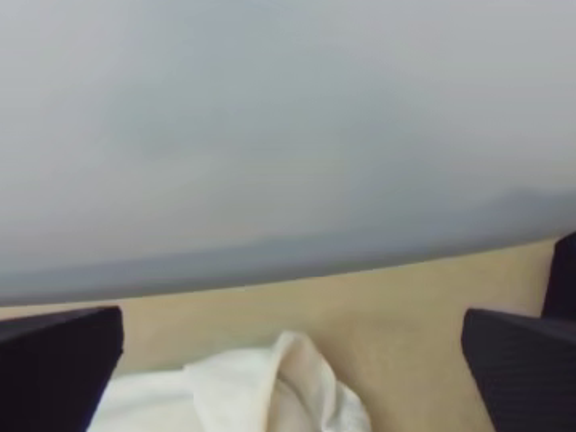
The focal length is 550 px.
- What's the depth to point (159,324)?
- 0.326 metres
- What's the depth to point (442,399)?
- 0.282 metres
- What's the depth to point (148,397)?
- 0.281 metres
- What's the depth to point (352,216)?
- 0.387 metres
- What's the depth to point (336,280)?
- 0.338 metres
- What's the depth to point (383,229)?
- 0.404 metres
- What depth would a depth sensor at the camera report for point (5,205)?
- 0.333 metres
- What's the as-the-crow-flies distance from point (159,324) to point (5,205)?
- 0.131 metres
